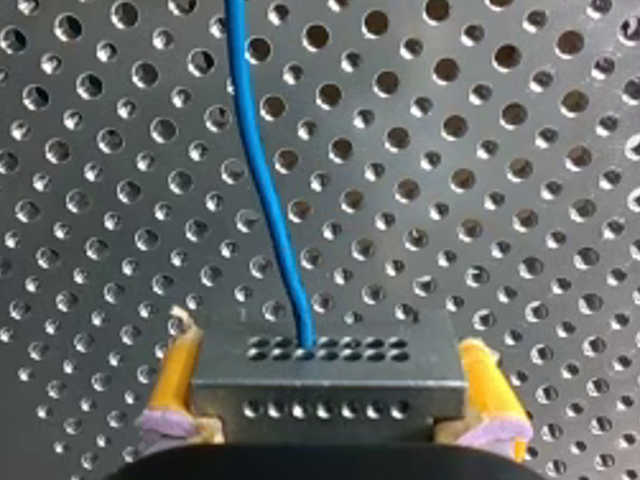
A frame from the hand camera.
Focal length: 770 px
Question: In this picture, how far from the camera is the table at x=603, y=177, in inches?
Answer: 10.9 in.

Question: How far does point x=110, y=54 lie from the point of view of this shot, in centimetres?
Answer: 26.4 cm.

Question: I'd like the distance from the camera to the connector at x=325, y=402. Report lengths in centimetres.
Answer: 13.4 cm.

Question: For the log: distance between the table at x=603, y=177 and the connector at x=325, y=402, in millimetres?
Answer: 183 mm.

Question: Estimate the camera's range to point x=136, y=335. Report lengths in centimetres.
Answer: 31.5 cm.

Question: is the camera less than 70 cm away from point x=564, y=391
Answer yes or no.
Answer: Yes.

